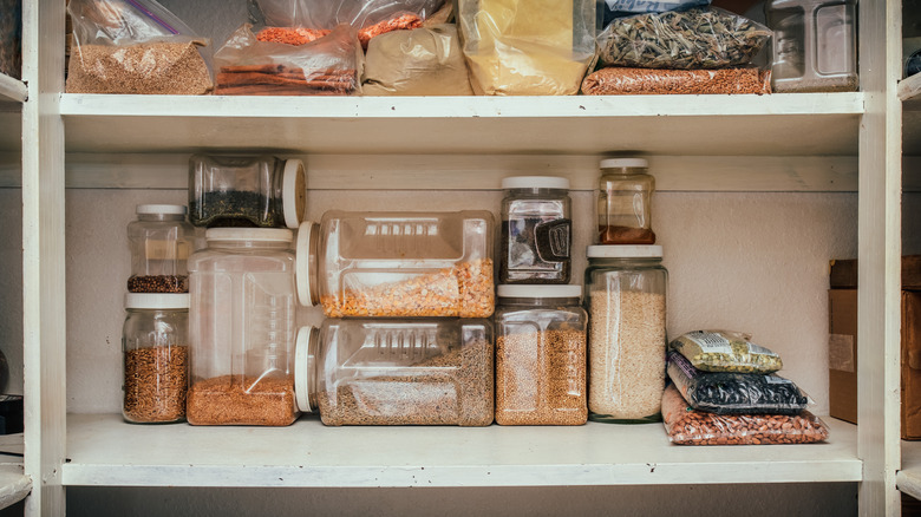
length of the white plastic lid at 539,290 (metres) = 0.1
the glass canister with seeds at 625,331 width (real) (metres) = 0.1
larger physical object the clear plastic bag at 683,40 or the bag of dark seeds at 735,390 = clear plastic bag
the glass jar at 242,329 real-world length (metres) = 0.3
